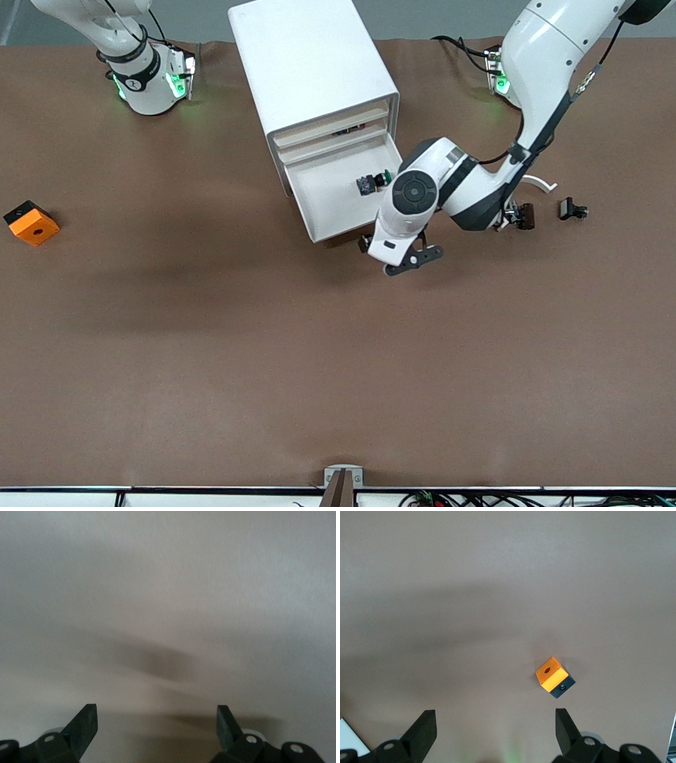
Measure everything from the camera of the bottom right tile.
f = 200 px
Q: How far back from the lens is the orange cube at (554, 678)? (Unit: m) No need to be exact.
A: Approximately 0.53 meters.
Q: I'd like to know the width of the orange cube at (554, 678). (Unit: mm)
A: About 91 millimeters across.
